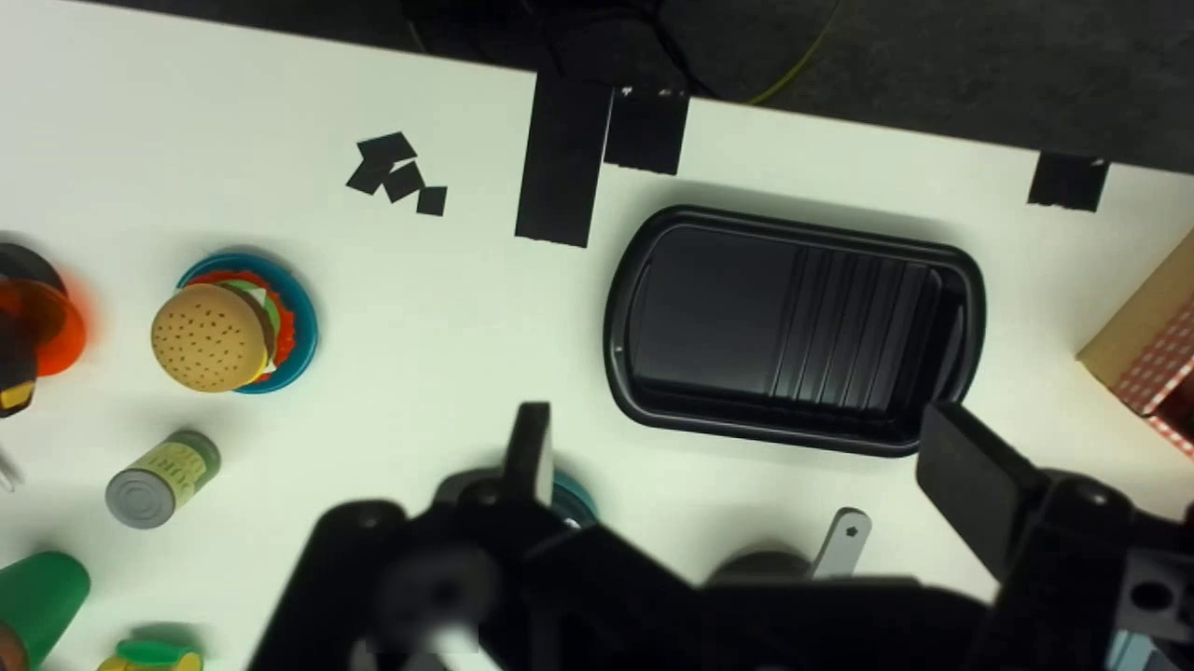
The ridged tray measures 151 millimeters across.
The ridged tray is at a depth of 480 millimeters.
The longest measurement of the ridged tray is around 255 millimeters.
